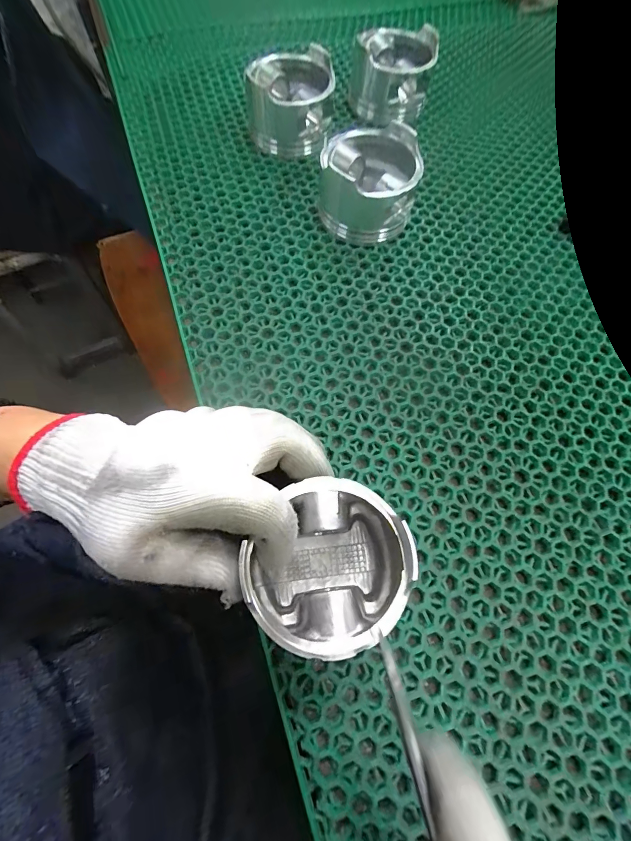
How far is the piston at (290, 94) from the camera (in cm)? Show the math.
Edges: (289, 51), (289, 158)
Actual size ≈ 9.9 cm
Size in the image = 158 - 51 = 107 px
Focal length ≈ 360 px
Distance = focal length × actual size / size in the image = 360 × 9.9 / 107 = 33.3 cm
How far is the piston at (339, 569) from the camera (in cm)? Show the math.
Edges: (328, 476), (328, 662)
Actual size ≈ 9.5 cm
Size in the image = 662 - 476 = 186 px
Distance = focal length × actual size / size in the image = 360 × 9.5 / 186 = 18.4 cm
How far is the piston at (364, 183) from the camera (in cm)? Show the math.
Edges: (370, 127), (370, 245)
Actual size ≈ 9.8 cm
Size in the image = 245 - 127 = 118 px
Distance = focal length × actual size / size in the image = 360 × 9.8 / 118 = 29.9 cm
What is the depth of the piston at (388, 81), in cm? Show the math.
Edges: (384, 27), (384, 125)
Actual size ≈ 10.0 cm
Size in the image = 125 - 27 = 98 px
Distance = focal length × actual size / size in the image = 360 × 10.0 / 98 = 36.7 cm
